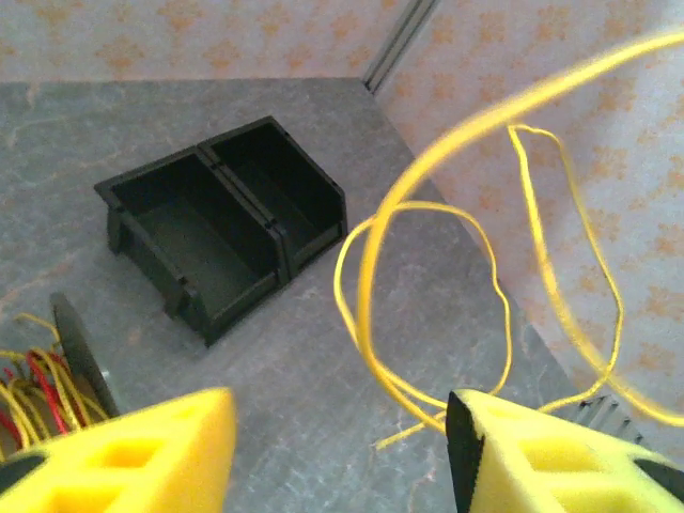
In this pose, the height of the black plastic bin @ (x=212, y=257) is 79 mm.
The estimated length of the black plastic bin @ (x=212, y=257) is 179 mm.
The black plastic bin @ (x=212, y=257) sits 489 mm from the camera.
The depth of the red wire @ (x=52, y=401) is 218 mm.
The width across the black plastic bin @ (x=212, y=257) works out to 127 mm.
